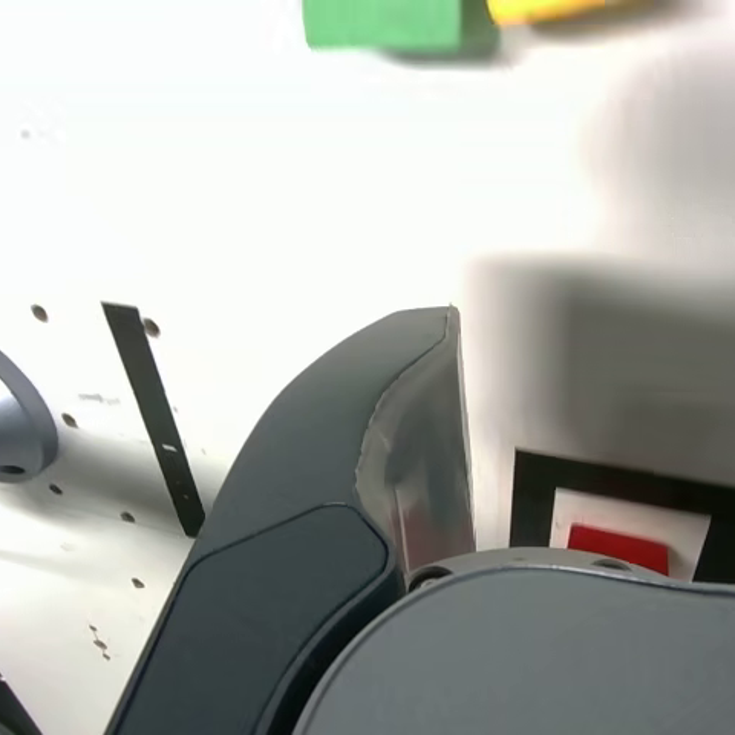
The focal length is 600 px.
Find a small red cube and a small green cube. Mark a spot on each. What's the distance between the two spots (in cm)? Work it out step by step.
Small red cube: at (619, 547), depth ≈ 25.0 cm
Small green cube: at (386, 23), depth ≈ 13.8 cm
Offset across the image ≈ 17.7 cm
Depth offset = 25.0 − 13.8 = 11.2 cm
Straight-line distance = √(offset across the image² + depth offset²) = √(17.7² + 11.2²) = 20.9 cm
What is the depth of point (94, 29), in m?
0.20
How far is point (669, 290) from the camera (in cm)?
19.1
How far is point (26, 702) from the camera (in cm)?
57.5
